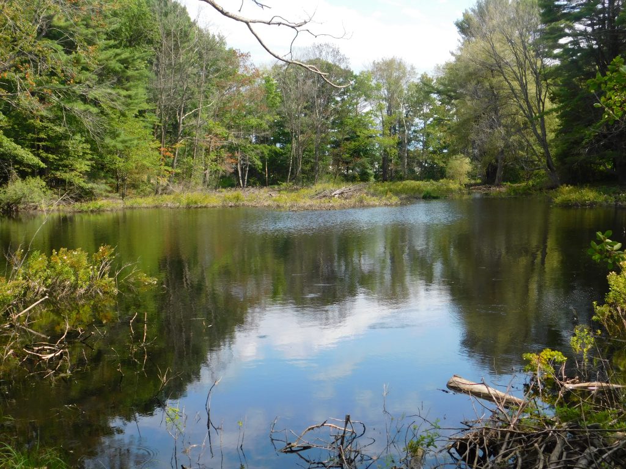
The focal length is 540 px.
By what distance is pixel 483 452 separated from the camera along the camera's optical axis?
4.00 meters

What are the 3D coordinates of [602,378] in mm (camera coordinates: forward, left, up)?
(5453, -2928, -1462)

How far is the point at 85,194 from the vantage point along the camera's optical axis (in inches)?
1209

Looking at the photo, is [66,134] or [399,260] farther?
[66,134]

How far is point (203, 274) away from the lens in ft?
38.4

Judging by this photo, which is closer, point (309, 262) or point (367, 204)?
point (309, 262)

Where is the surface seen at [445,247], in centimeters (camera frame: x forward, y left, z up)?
(1477, -363, -34)

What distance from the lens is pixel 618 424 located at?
11.7 feet

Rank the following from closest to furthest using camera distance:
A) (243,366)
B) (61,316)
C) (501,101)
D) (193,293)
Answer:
1. (243,366)
2. (61,316)
3. (193,293)
4. (501,101)

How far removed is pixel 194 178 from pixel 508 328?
3305 centimetres

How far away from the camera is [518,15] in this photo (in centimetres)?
2817

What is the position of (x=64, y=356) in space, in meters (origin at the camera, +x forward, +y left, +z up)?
(6.47, 2.98, -1.46)

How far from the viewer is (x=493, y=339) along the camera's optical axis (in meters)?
7.01

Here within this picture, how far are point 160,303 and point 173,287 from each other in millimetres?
1192

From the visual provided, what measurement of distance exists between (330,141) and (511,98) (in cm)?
1935

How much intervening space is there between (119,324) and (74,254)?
5.91 ft

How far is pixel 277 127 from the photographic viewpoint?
50.9 meters

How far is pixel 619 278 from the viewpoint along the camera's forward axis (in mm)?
6660

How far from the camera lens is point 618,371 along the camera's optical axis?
560 centimetres

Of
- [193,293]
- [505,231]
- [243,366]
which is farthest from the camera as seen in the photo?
[505,231]

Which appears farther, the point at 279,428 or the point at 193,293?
the point at 193,293

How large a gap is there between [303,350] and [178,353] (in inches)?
61.9

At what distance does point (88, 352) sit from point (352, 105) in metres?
43.1
